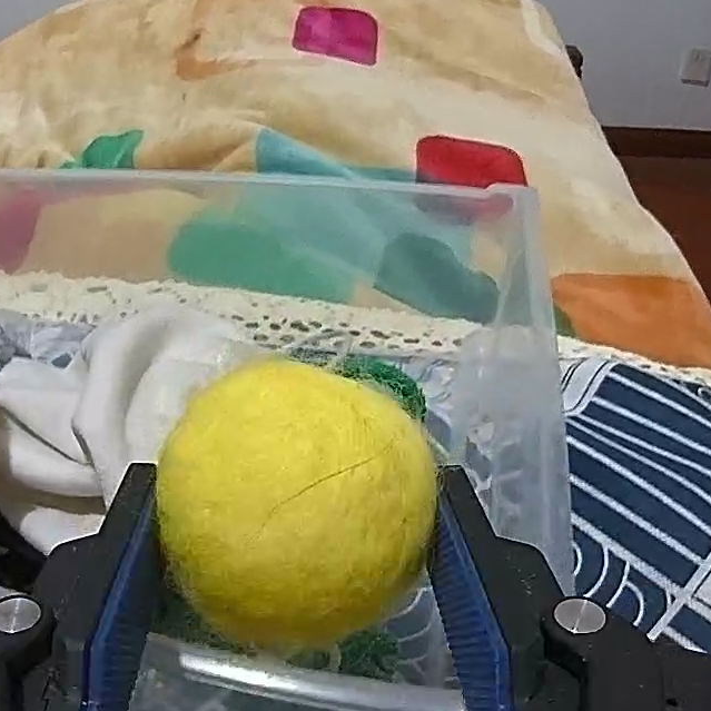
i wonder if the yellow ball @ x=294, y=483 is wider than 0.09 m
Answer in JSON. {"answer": false}
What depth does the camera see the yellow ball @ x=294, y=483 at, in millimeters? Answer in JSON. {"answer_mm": 97}
